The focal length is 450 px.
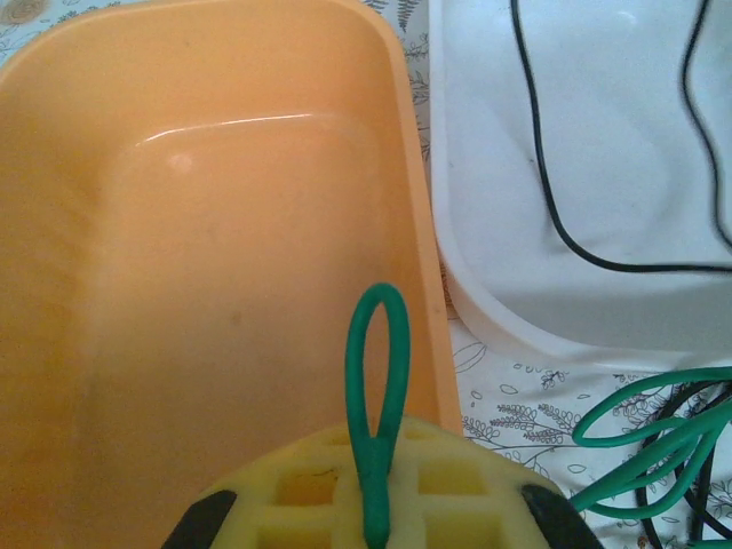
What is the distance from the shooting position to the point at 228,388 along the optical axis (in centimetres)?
18.4

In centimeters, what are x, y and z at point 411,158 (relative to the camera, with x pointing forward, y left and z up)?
(14.5, -1.3, 3.8)

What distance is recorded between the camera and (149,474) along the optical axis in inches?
6.79

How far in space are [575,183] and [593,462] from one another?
0.404 feet

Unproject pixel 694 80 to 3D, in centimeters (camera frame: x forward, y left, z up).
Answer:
(22.8, -16.8, 10.0)

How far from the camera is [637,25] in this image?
0.24 metres

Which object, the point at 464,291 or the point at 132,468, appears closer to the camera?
the point at 464,291

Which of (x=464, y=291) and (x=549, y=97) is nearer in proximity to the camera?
(x=464, y=291)

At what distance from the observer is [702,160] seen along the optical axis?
210mm

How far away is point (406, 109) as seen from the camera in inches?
6.07

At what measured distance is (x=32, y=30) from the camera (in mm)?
281

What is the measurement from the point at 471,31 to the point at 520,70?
3.7cm

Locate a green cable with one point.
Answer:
(379, 355)

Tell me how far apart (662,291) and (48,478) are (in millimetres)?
258

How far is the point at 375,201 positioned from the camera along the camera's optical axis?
0.693ft

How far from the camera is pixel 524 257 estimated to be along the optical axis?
198 millimetres

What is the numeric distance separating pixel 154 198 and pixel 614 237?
21.9 cm

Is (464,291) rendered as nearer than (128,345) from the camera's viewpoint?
Yes

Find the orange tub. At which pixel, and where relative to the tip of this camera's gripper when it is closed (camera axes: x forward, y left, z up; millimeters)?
[206,286], offset (108, 76, 29)
